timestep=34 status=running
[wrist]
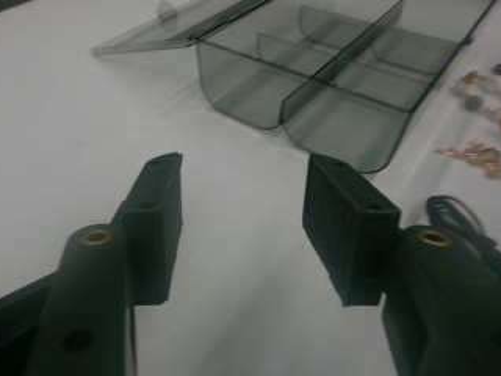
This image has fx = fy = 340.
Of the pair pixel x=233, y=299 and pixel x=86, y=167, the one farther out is pixel x=86, y=167.
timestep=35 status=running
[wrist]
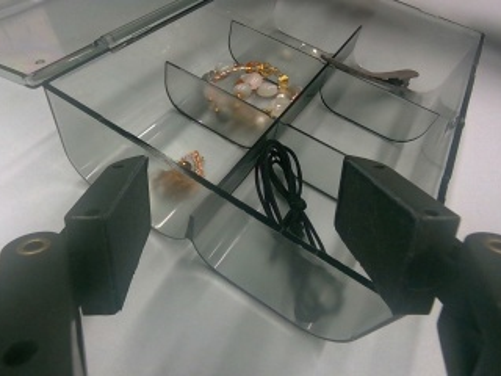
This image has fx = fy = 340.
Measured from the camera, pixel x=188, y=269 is 12.3 centimeters away.
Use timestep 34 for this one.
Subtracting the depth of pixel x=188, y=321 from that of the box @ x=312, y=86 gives 3.4 centimeters.
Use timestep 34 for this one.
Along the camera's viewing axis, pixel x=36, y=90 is 23.9 centimeters out.
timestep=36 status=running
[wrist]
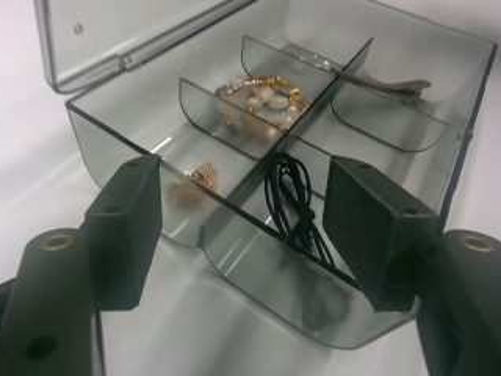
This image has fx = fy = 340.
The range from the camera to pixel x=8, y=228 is 12.7 centimeters.
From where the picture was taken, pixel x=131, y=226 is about 6.8 centimeters away.
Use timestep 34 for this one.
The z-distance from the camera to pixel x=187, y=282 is 14.1 centimeters.
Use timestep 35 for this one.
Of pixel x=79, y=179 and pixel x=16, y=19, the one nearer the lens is pixel x=79, y=179.
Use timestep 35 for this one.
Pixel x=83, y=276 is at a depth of 5.8 centimeters.
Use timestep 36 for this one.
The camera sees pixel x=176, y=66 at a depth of 15.6 centimeters.
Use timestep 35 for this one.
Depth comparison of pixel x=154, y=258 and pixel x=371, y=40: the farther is pixel x=371, y=40.
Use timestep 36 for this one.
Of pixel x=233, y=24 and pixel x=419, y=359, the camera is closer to pixel x=419, y=359.
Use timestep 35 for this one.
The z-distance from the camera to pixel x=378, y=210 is 7.1 centimeters.
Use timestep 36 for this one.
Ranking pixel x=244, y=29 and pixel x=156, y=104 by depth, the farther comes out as pixel x=244, y=29.
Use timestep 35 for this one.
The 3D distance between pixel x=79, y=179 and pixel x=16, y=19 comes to 13.8 centimeters.
